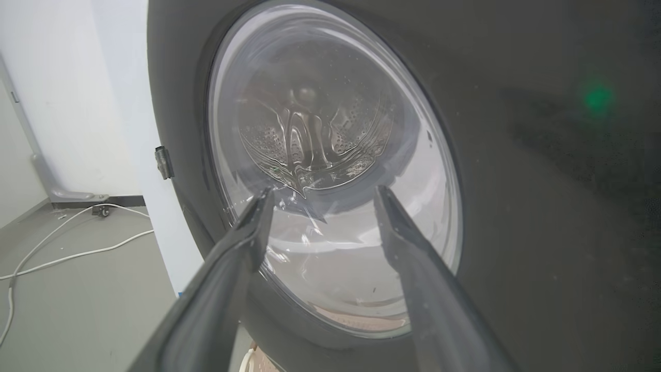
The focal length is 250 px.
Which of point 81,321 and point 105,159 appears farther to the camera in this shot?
point 105,159

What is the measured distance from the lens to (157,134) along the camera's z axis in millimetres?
365

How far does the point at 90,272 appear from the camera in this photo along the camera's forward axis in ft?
2.425

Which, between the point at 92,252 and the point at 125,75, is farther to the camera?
the point at 92,252

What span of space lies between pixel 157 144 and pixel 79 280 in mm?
671

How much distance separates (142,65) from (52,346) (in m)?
0.691

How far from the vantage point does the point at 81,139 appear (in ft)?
2.925

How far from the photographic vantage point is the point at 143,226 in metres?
0.939

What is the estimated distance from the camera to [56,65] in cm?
77.4

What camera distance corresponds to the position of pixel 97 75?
0.803 metres

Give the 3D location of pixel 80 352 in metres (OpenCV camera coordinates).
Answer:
(-0.556, 0.387, 0.536)

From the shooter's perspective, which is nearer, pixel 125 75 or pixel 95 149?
pixel 125 75

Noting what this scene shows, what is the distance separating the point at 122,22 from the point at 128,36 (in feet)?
0.056

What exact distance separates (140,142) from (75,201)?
0.942 m

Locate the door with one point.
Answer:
(543, 155)

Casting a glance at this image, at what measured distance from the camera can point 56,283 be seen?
693 mm

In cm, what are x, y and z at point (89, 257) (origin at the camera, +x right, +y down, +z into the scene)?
(-76.8, 24.7, 79.0)

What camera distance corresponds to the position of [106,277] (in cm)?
72.5
